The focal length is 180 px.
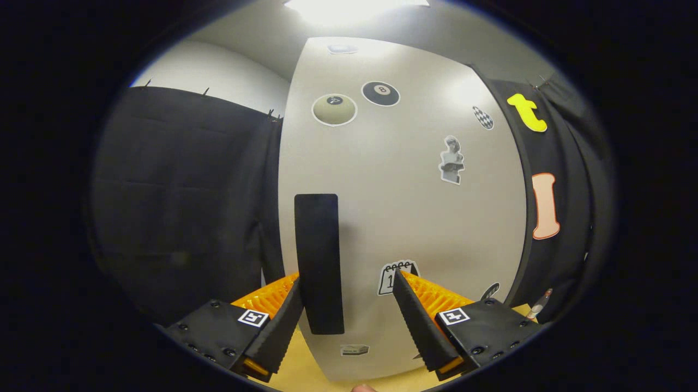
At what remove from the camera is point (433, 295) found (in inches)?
3.71

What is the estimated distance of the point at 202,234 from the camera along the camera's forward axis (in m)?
0.564

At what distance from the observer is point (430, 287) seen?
0.348ft

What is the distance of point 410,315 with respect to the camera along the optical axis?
9.2 cm

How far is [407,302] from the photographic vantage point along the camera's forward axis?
10.3cm

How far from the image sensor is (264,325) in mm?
58

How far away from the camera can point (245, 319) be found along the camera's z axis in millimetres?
56
